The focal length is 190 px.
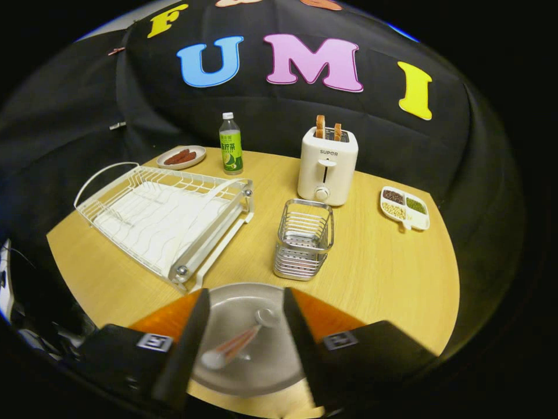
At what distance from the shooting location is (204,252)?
291mm

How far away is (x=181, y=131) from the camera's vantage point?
0.74 metres

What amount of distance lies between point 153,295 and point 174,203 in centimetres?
26.4

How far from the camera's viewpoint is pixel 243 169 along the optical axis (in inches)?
22.33

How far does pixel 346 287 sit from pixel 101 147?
1.15 metres

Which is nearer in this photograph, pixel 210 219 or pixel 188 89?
pixel 210 219

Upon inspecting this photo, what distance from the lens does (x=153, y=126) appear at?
2.327 feet

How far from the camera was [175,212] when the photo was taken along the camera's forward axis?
38.4cm

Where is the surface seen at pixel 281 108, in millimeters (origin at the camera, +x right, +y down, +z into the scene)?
(23, -424, 609)

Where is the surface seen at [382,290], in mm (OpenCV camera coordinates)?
(175, 145, 251)

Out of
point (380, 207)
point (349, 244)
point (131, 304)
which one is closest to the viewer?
point (131, 304)

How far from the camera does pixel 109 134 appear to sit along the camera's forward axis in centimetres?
60.4

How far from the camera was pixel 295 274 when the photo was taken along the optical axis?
263 mm

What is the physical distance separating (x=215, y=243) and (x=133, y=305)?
19.0 cm

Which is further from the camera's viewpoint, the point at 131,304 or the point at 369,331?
the point at 131,304

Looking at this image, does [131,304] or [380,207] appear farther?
[380,207]

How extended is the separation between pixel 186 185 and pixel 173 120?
1.716 ft

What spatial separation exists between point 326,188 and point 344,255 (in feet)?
0.56

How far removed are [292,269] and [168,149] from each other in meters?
0.92

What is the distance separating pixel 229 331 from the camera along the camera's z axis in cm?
18.0

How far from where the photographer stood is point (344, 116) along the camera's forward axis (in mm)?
584

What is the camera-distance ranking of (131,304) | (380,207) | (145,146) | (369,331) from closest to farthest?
(369,331) → (131,304) → (380,207) → (145,146)

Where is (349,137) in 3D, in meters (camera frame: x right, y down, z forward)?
(0.175, -0.197, 0.410)
